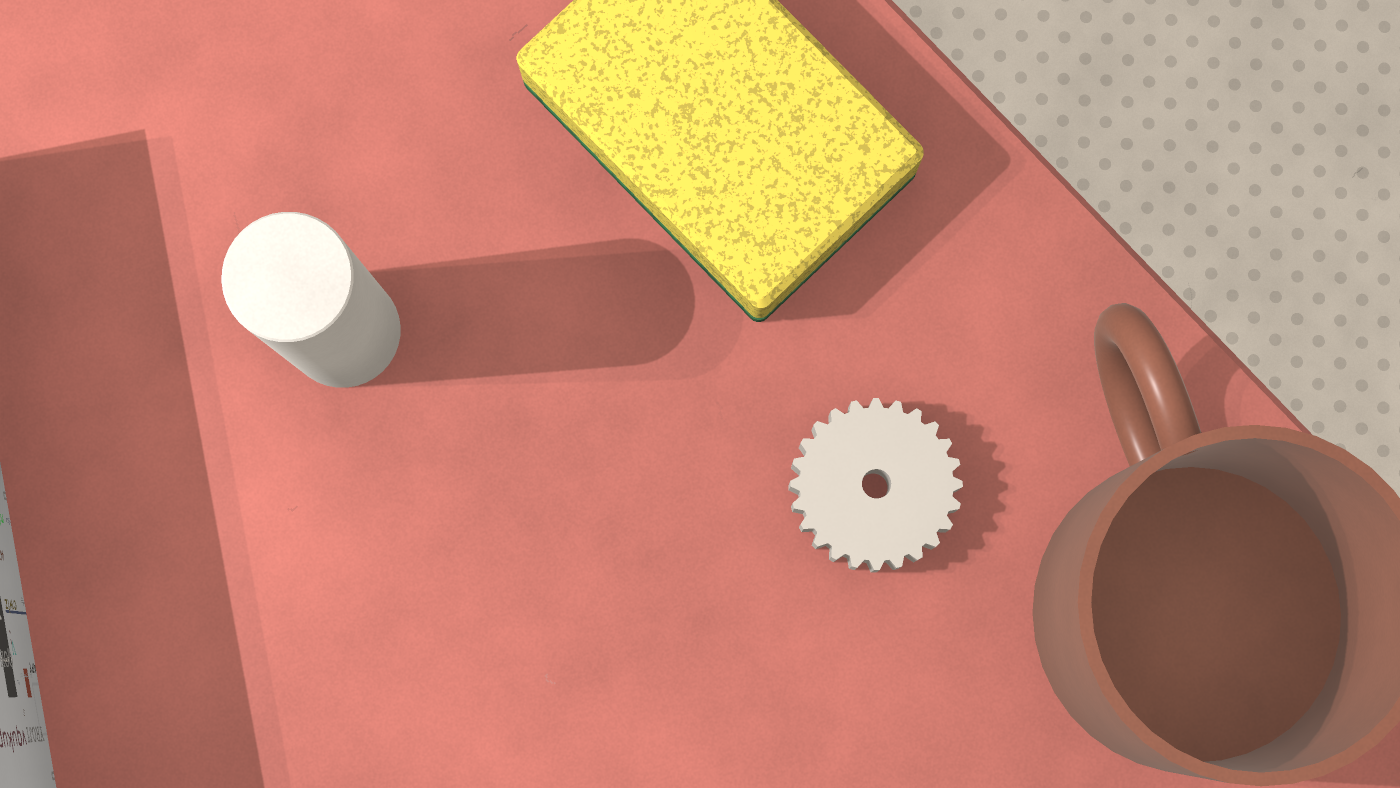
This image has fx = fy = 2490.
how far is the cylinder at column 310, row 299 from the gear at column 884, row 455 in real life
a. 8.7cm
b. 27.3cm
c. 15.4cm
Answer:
c.
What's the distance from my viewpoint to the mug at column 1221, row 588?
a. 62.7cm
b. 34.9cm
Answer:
a.
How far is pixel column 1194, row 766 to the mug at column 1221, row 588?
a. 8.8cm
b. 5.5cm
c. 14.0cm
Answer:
a.
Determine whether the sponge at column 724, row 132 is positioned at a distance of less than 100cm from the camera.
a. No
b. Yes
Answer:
b.
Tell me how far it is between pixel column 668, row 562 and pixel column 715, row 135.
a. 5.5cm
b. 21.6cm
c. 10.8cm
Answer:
c.
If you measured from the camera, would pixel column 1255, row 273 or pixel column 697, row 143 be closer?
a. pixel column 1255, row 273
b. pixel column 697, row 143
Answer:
b.
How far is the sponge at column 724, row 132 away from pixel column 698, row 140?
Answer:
0.7cm
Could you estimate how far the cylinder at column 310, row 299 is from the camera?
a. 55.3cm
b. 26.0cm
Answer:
a.
